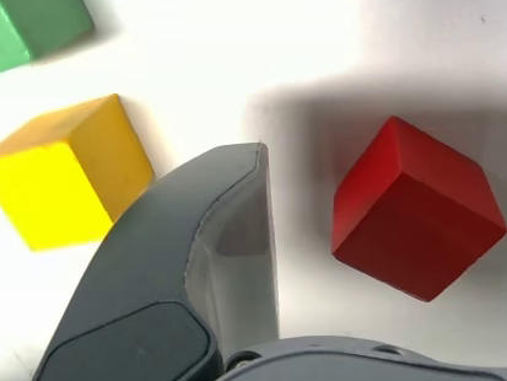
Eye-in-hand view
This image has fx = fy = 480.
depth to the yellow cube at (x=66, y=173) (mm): 159
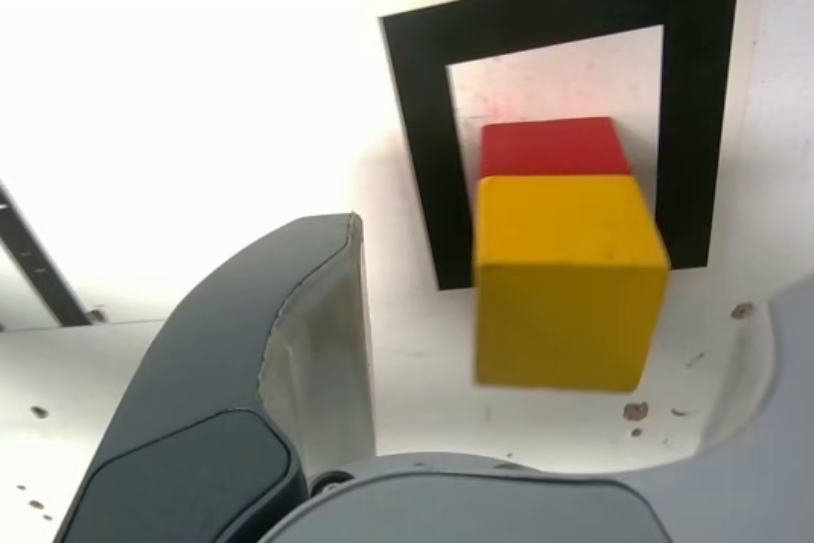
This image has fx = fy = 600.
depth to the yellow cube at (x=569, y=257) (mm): 128
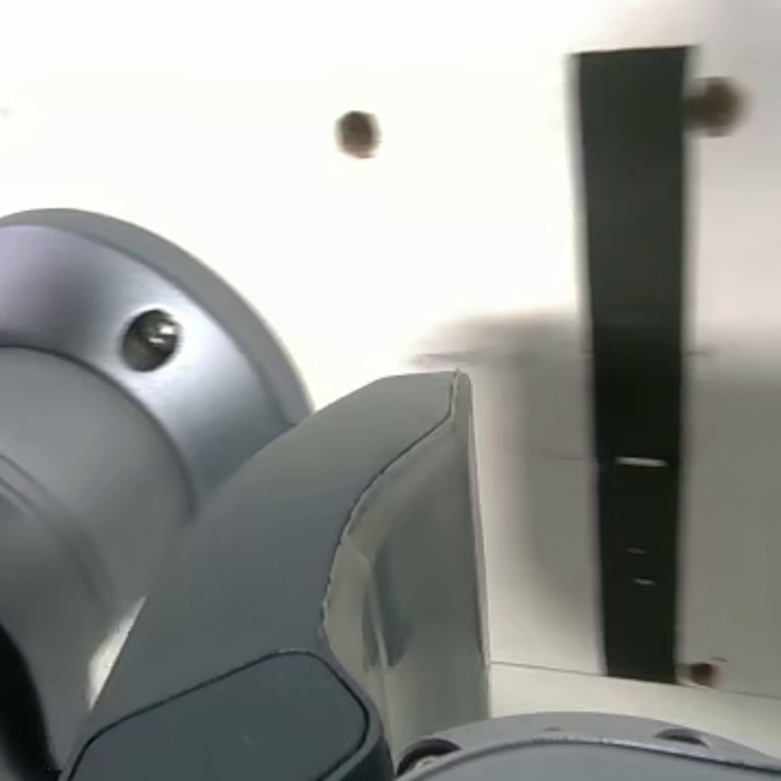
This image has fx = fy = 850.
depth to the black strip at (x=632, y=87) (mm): 141
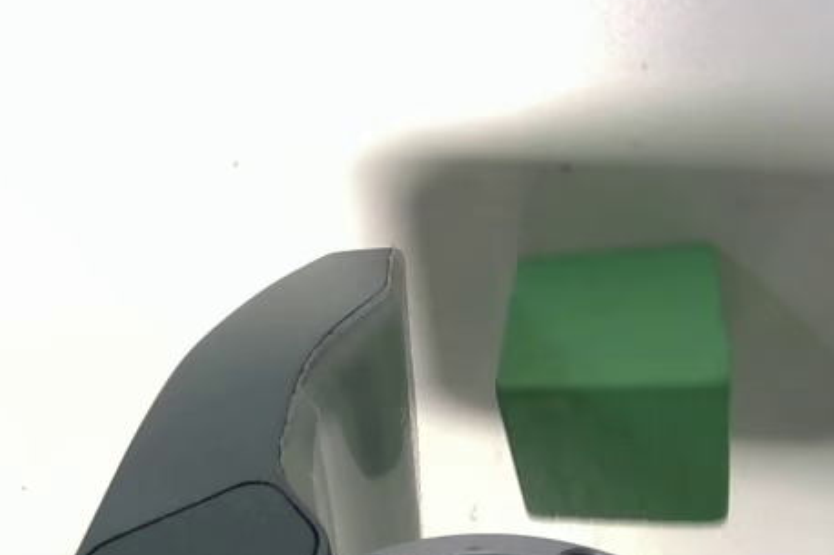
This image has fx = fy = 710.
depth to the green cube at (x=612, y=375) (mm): 124
